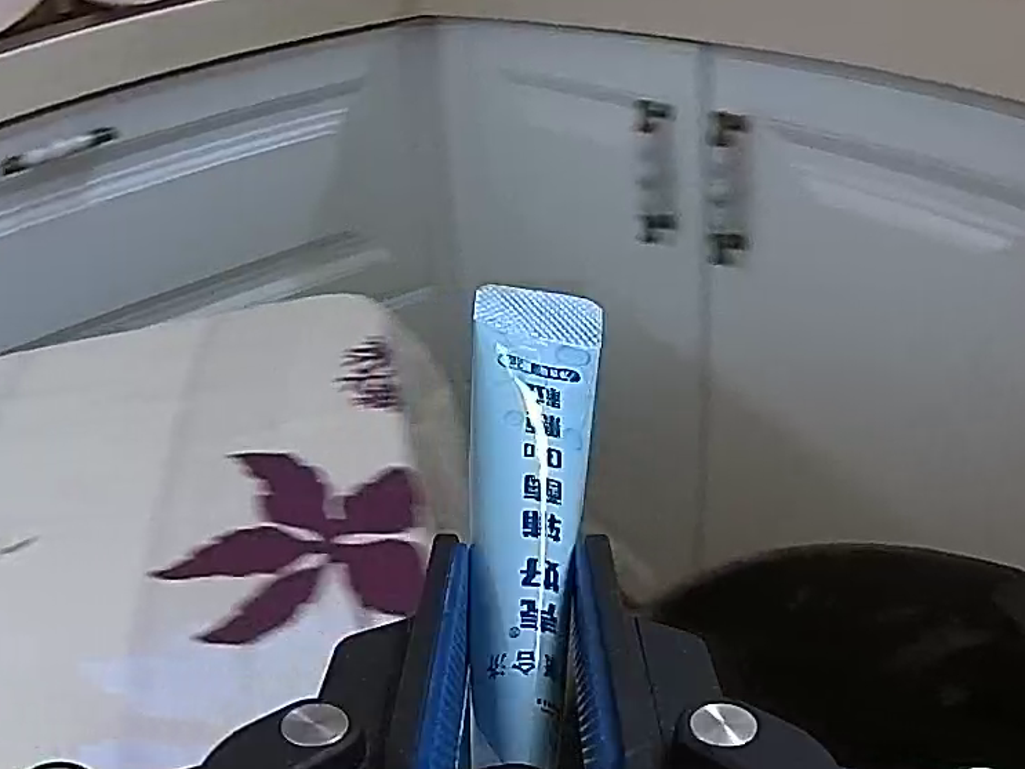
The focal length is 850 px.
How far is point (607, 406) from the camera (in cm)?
86.9
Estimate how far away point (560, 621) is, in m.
0.117
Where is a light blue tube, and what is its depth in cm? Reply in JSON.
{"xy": [538, 343], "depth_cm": 14.7}
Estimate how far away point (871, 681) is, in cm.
39.1
